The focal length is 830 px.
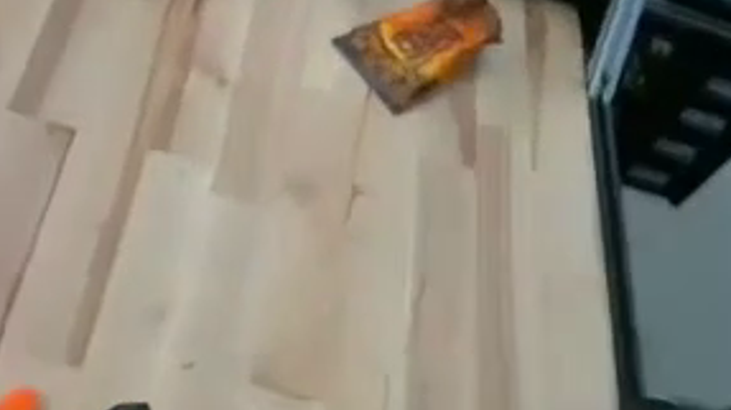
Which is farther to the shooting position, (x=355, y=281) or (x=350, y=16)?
(x=350, y=16)

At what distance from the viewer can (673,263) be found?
1.801 m

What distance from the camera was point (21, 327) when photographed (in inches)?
16.44

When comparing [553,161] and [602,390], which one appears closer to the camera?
[602,390]

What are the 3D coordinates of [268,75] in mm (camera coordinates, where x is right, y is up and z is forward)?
(-68, 90, 585)

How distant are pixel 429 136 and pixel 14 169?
28.1 cm

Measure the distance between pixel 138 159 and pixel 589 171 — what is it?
0.331 meters

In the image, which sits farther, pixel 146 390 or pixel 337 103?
pixel 337 103

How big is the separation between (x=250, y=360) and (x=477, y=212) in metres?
0.202

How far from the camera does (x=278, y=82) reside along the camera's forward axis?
0.583m

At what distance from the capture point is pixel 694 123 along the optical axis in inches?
33.00

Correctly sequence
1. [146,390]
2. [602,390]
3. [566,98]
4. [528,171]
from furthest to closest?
[566,98]
[528,171]
[602,390]
[146,390]

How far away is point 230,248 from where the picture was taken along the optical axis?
49.0cm

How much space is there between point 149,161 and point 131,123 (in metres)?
0.031

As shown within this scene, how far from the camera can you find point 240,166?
0.528 meters

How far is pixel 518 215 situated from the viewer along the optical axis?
583 millimetres

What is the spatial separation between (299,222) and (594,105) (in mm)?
293

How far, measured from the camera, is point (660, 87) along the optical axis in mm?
814

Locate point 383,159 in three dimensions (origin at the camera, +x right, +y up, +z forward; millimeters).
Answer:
(11, 30, 574)

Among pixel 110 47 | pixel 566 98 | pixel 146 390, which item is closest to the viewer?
pixel 146 390

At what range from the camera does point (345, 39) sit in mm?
631

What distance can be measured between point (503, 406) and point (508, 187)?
0.173 m

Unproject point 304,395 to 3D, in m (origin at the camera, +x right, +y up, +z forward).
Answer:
(-0.034, -0.105, 0.447)
